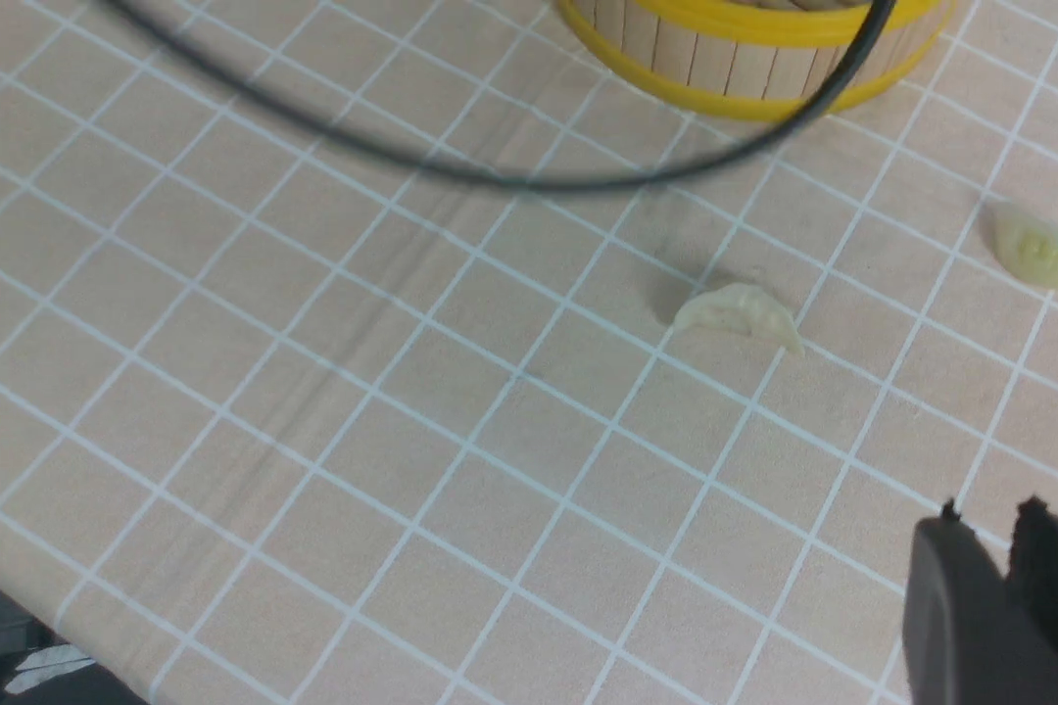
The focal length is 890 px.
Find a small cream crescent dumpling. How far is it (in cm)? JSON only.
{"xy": [740, 309], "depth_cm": 39.2}
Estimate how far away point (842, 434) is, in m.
0.39
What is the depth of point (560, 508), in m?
0.38
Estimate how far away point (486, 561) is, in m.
0.37
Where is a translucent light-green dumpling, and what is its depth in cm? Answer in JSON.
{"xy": [1044, 256], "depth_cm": 40.8}
